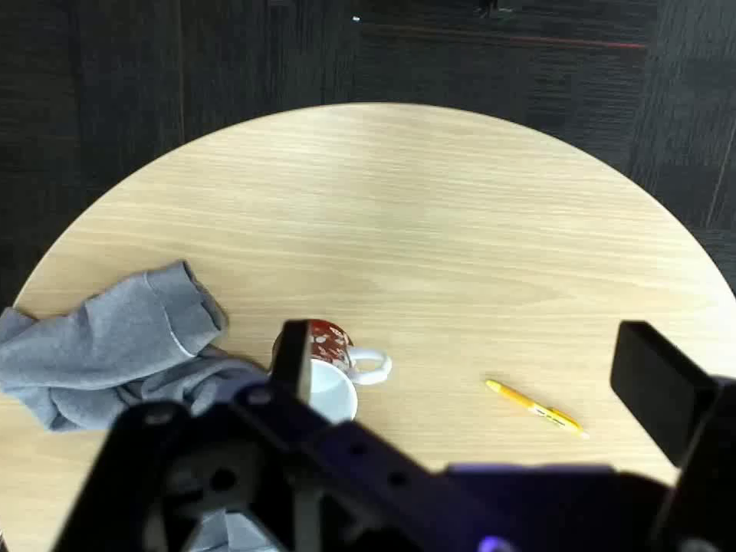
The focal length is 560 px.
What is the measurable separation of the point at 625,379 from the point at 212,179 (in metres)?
0.469

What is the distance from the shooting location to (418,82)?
1221 mm

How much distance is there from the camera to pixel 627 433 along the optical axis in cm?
65.3

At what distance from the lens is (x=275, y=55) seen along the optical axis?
1191 mm

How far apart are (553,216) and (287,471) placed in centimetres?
52.1

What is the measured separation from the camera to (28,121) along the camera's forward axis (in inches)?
47.50

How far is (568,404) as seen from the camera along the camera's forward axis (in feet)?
2.095

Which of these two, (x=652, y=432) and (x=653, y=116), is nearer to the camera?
(x=652, y=432)

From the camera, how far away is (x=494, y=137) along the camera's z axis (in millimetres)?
543

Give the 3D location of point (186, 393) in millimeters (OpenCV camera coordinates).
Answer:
(-182, 118, 561)

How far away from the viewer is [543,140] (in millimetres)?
545

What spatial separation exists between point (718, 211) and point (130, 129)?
135.1 cm

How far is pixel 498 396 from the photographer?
634 millimetres

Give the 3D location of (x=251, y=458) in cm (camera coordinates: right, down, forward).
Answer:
(-2.4, 3.7, 11.3)

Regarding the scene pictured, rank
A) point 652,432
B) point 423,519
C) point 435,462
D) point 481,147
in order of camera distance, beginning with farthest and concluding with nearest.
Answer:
point 435,462 → point 481,147 → point 652,432 → point 423,519

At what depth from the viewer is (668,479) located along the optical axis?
26.60 inches

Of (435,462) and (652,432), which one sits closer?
(652,432)

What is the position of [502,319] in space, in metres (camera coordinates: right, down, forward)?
(0.143, 0.046, 0.604)

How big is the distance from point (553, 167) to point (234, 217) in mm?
318

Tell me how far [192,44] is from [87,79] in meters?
0.236

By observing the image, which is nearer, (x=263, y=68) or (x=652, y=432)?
(x=652, y=432)

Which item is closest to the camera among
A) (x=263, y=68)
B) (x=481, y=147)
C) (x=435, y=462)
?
(x=481, y=147)

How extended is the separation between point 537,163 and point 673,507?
0.511 meters
